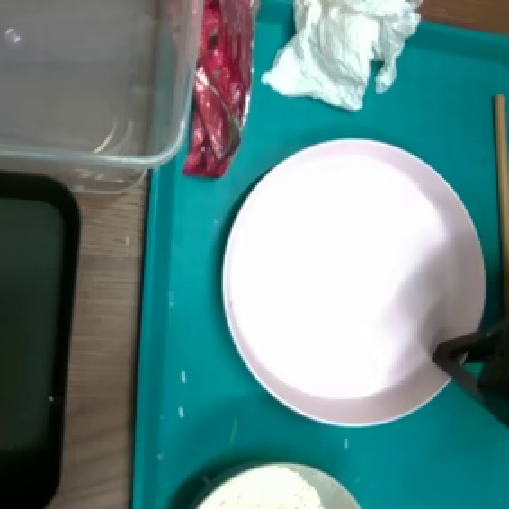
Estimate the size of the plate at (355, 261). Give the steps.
Physical size ≈ 19.2 cm
Edge pixels: (354, 141), (354, 425)
Size in the image = 425 − 141 = 284 px
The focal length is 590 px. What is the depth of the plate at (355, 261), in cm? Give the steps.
Depth = focal length × physical size / size in the image = 590 × 19.2 / 284 = 39.9 cm
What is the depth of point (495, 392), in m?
0.31
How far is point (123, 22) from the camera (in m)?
0.38
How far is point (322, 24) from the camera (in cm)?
38.3
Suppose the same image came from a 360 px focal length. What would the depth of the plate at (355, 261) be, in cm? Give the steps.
Depth = focal length × physical size / size in the image = 360 × 19.2 / 284 = 24.3 cm
